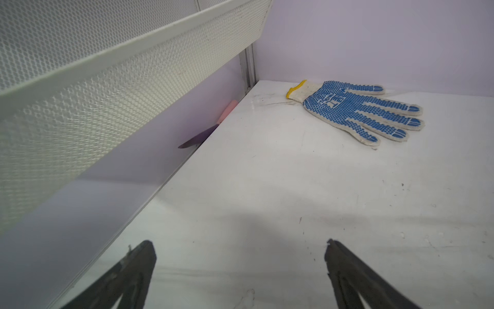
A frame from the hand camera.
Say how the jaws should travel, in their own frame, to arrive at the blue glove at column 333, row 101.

right: 6.9 inches / up: 0.7 inches / forward: 11.0 inches

